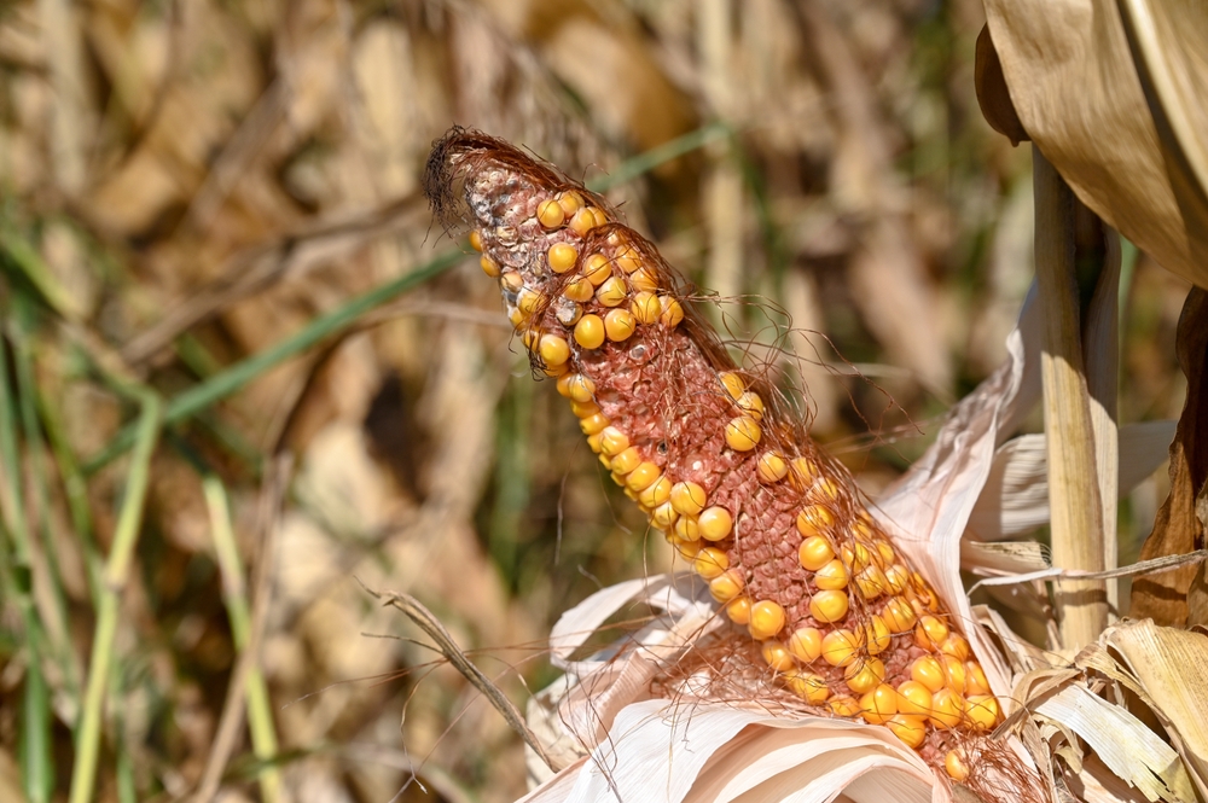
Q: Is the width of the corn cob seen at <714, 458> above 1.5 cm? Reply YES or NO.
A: YES
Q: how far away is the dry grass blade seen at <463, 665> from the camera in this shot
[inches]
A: 9.4 in
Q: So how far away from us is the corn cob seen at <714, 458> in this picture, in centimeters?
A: 23.5 cm
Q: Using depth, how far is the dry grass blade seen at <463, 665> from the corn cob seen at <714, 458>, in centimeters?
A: 6.6 cm
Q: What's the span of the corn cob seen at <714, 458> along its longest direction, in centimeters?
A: 16.5 cm
